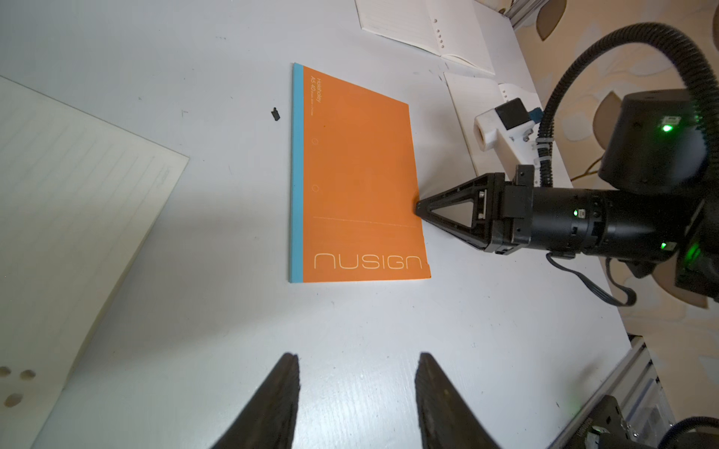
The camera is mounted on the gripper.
Which way should you move, and how far in each direction, so you point directly at the small black fragment at pixel (275, 113)?

Left 3.1 in / up 2.7 in

how far forward along the gripper's axis is the small black fragment at pixel (275, 113) relative to the finger tips

7.7 in

